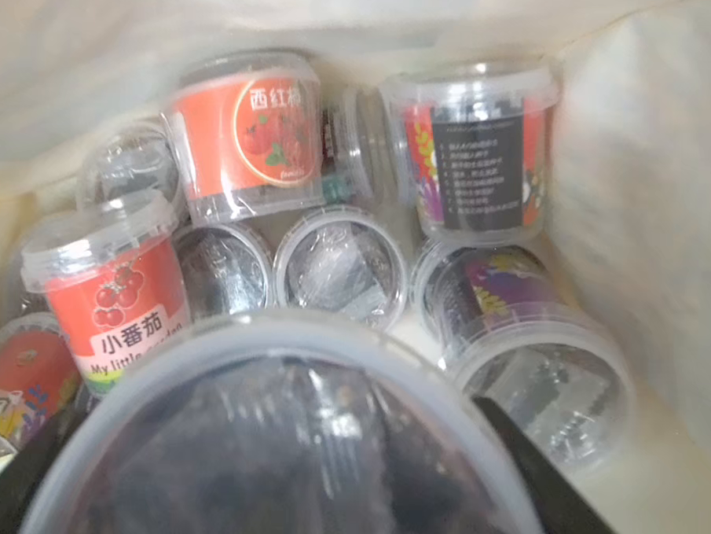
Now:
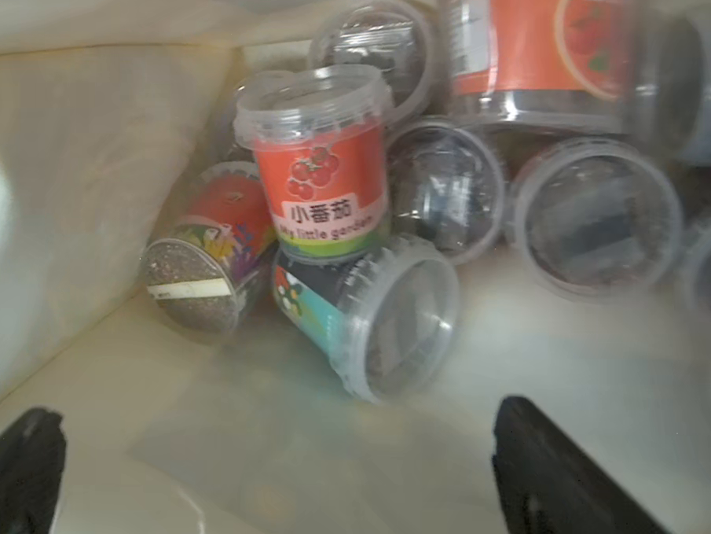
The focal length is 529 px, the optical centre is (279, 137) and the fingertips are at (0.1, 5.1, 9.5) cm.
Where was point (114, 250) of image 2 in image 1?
out of view
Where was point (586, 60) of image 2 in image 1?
[263, 158]
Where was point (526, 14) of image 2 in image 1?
[210, 131]
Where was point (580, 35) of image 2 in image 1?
[253, 140]
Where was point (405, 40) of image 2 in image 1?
[163, 156]
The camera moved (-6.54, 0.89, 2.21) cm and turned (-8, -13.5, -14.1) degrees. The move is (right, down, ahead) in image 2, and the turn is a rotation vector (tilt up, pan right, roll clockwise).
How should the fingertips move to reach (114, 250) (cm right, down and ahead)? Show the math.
Same point in image 1: out of view, so can't triangulate
Estimated depth ~ 24.8 cm
Right of the camera ~ -7.8 cm
Down from the camera ~ 4.9 cm
From the fingertips = (right, down, depth) - fingertips = (-7.8, 4.9, 24.8) - (0.1, 5.1, 9.5) = (-7.9, -0.2, 15.3) cm
Between the fingers? no
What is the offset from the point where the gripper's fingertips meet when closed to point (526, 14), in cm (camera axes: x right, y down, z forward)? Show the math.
Same point in image 1: (210, 131)
Lens distortion: small
Without the rotation = (210, 131) rotated by (8, 13.5, 14.1) degrees = (347, 56)
Disparity in x = 347 - 526 = -179 px
Pixels from centre = 347 - 279 = 68 px
Depth = (focal length * move right - pixels from centre * move ahead) / disparity = (529 * (-6.54) - 68 * 2.21) / (-179) = (-3459.66 - 150.28) / (-179) = -3609.94 / (-179) = 20.2 cm
Right of the camera ~ 9.5 cm
Down from the camera ~ -4.4 cm
From the fingertips = (right, down, depth) - fingertips = (9.5, -4.4, 20.2) - (0.1, 5.1, 9.5) = (9.4, -9.5, 10.7) cm
Between the fingers? no
